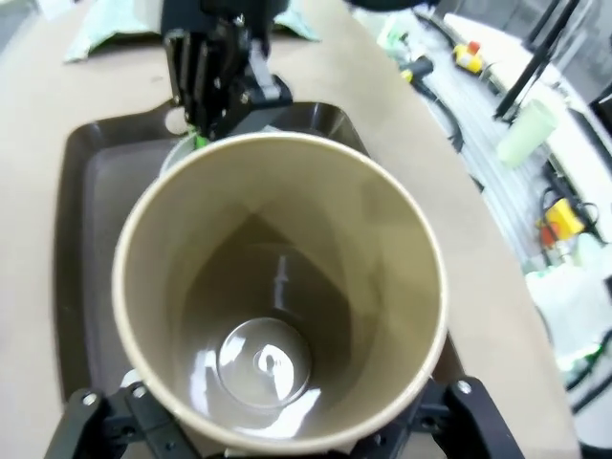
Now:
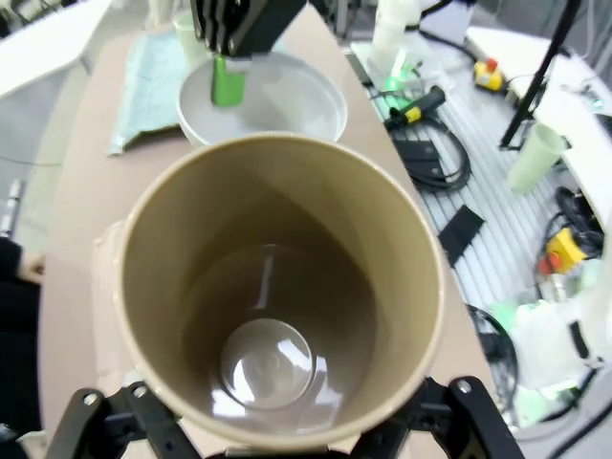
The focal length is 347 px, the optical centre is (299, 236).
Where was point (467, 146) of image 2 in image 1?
[456, 116]
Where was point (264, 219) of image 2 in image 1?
moved
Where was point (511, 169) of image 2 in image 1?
[500, 142]
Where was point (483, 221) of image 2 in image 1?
[483, 187]
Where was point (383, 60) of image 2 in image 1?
[372, 23]
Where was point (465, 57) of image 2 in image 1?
[442, 40]
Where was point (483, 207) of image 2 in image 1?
[478, 174]
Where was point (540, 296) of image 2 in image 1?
[549, 263]
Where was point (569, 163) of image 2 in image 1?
[551, 145]
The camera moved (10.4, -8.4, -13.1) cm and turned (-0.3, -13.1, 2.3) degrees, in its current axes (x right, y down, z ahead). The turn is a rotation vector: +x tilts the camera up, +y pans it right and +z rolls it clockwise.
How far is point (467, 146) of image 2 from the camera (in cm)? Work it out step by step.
Same point in image 1: (456, 116)
Lens distortion: too large to triangulate
Estimated depth ≈ 75.4 cm
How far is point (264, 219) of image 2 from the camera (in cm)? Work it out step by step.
Same point in image 1: it moved, so can't triangulate
Estimated depth ≈ 13.8 cm
